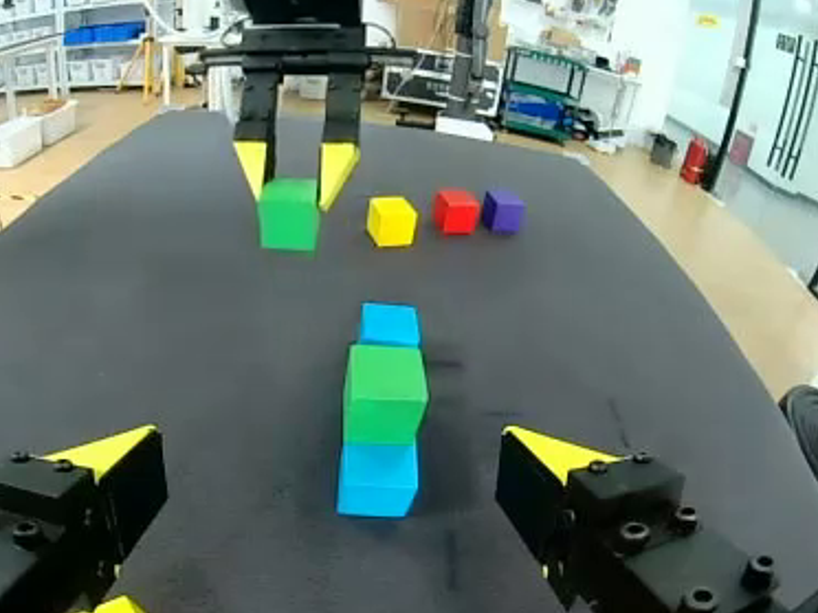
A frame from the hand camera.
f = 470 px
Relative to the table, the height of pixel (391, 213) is 2.7 cm.
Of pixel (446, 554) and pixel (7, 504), pixel (446, 554) is lower.
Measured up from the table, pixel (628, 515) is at 12.7 cm.
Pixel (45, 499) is 12.3 cm above the table.
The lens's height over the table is 18.8 cm.
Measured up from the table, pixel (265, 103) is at 12.3 cm.
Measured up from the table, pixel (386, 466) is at 2.8 cm.
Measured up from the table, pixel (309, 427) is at 0.0 cm.
